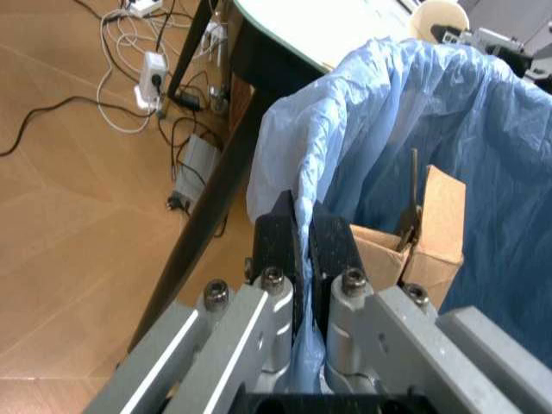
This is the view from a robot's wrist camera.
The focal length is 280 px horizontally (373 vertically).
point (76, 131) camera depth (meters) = 0.934
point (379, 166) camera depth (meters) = 0.200
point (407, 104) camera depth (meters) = 0.175
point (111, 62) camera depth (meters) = 1.143
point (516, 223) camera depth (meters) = 0.187
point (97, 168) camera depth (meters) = 0.916
